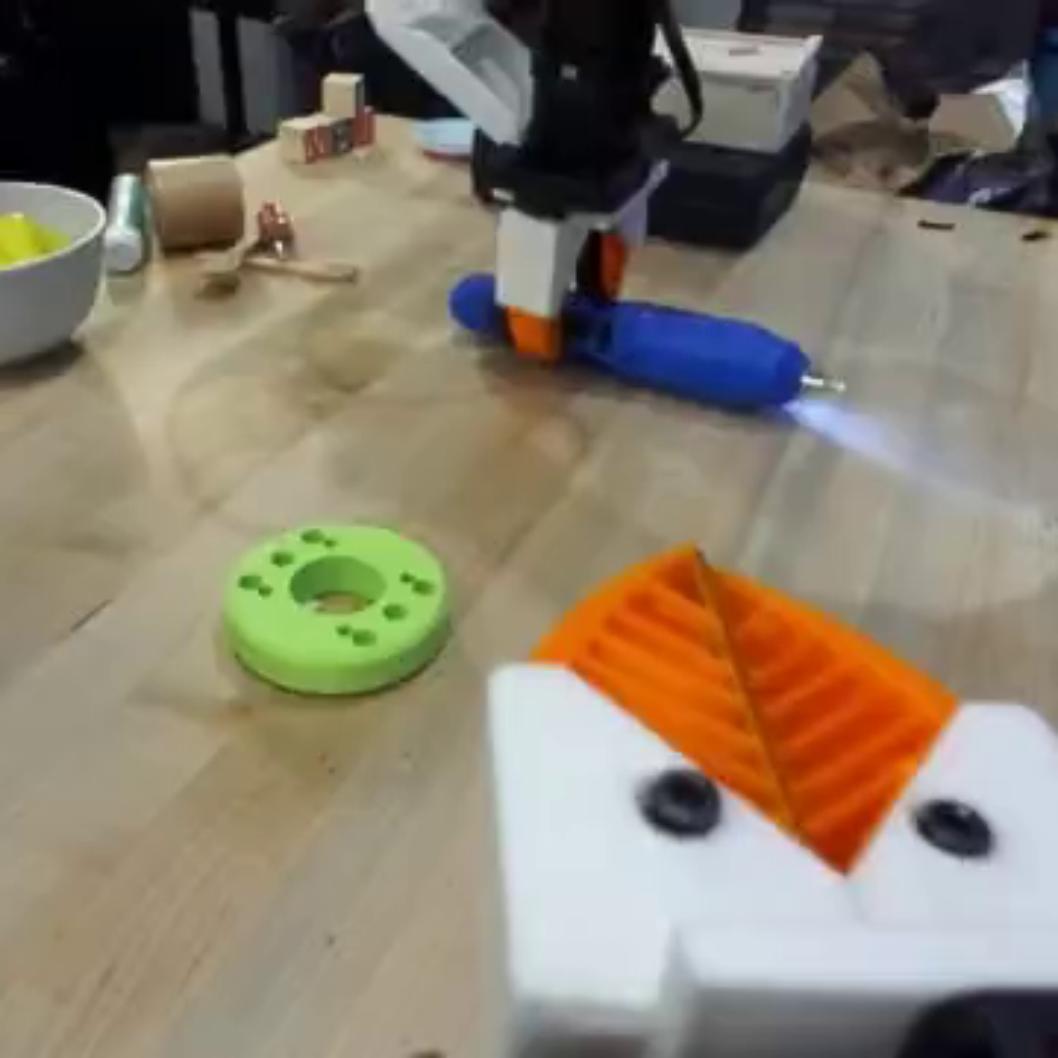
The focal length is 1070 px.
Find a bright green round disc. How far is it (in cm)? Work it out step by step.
Location: (339, 586)
Opposite edges: (227, 611), (448, 611)
Size in pixels = 448 - 227 = 221 px
Physical size ≈ 8.5 cm
Depth = focal length × physical size / size in pixels = 1070 × 8.5 / 221 = 41.2 cm
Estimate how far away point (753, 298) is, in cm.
71.2
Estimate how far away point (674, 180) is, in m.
0.767
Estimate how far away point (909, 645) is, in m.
0.430
